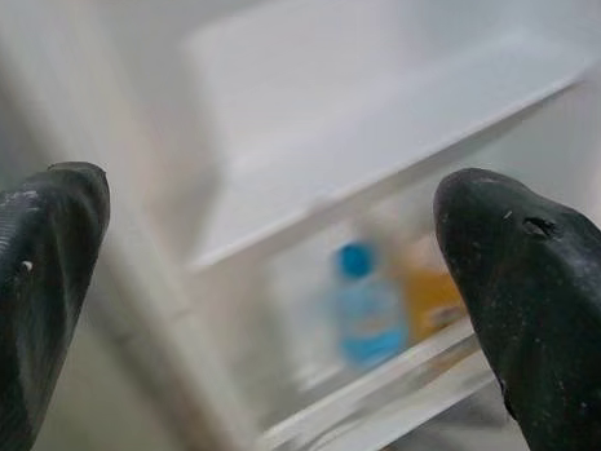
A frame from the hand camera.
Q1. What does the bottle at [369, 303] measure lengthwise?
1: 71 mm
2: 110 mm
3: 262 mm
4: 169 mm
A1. 2: 110 mm

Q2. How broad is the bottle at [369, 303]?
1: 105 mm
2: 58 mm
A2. 2: 58 mm

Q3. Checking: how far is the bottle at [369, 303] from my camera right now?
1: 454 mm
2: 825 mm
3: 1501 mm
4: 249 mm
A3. 1: 454 mm

